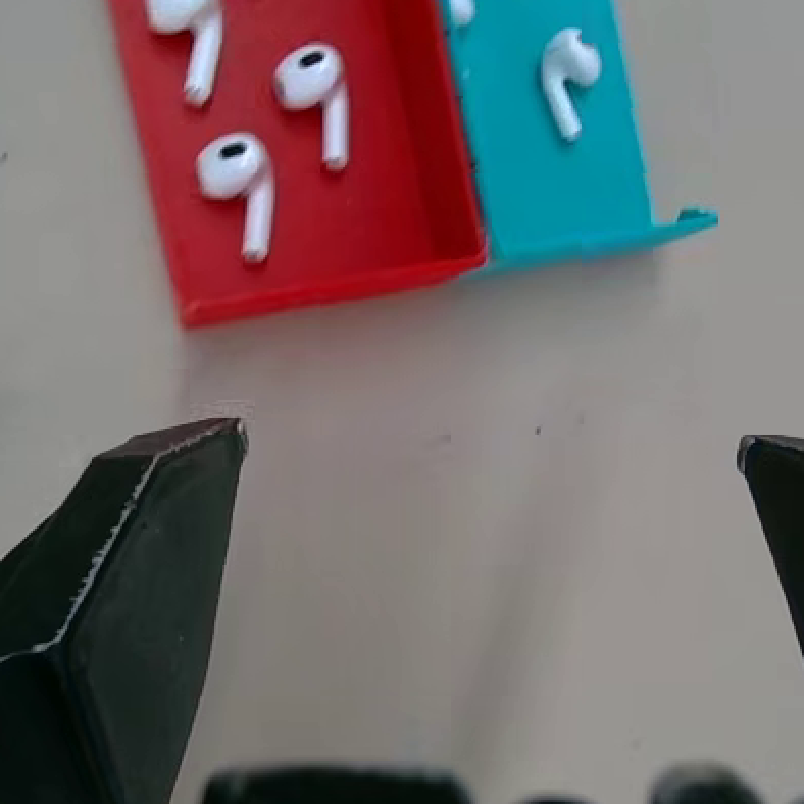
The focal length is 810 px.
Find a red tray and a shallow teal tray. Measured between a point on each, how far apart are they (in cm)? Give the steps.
Red tray: pixel (394, 223), depth ≈ 21.7 cm
Shallow teal tray: pixel (566, 188), depth ≈ 23.6 cm
Offset across the image ≈ 5.1 cm
Depth offset = 23.6 - 21.7 = 1.9 cm
Total distance = sqrt(offset across the image^2 + depth offset^2) = sqrt(5.1^2 + 1.9^2) = 5.4 cm
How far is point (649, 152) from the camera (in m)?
0.249
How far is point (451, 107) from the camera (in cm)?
19.6
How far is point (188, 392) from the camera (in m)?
0.201
